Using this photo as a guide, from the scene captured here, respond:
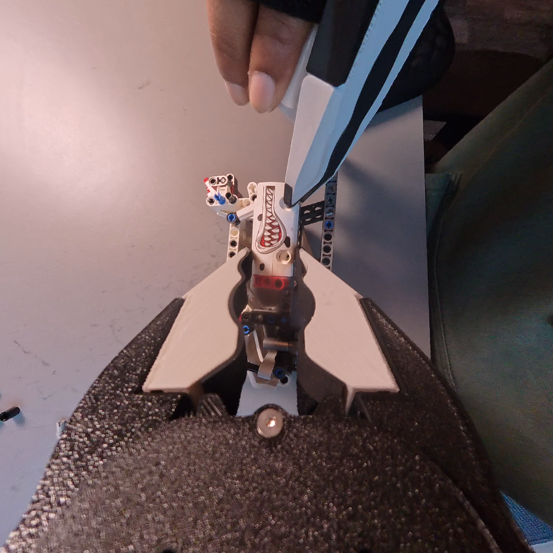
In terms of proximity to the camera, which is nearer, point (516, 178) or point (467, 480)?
point (467, 480)

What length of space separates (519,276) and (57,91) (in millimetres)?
389

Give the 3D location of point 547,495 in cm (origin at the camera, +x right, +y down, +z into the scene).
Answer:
(18.2, 14.7, 15.6)

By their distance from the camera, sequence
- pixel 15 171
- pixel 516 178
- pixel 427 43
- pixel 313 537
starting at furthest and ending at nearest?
pixel 427 43 > pixel 15 171 > pixel 516 178 > pixel 313 537

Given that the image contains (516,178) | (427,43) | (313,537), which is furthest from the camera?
(427,43)

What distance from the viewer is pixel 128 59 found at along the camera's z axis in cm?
20.6

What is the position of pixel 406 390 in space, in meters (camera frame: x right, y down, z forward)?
(0.035, 0.031, 0.063)

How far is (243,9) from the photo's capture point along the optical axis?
0.078m

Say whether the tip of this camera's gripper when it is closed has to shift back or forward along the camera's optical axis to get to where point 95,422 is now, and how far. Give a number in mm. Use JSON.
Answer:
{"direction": "back", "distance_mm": 97}

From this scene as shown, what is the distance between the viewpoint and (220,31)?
0.084m

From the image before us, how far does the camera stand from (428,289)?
0.228 metres

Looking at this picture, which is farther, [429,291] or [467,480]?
[429,291]

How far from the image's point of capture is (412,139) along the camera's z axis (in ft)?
0.758

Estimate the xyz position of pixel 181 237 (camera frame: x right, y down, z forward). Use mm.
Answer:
(-84, -34, 205)

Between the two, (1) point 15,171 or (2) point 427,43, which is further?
(2) point 427,43

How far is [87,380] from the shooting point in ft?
0.627

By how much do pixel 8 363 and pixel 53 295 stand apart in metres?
0.061

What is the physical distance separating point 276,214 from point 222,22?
0.269ft

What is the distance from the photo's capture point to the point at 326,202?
0.154m

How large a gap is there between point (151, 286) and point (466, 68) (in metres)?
0.473

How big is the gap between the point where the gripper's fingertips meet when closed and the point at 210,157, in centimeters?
12.5

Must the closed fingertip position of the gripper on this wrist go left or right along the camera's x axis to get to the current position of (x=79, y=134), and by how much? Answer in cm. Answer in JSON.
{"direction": "left", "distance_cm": 16.9}

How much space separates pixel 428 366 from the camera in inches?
2.72

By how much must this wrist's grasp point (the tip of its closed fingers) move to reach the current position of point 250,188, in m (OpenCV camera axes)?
(-0.018, -0.046, 0.007)

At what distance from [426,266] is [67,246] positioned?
32.3 centimetres

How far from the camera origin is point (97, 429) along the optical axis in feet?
0.178

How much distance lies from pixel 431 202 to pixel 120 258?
11.67 inches
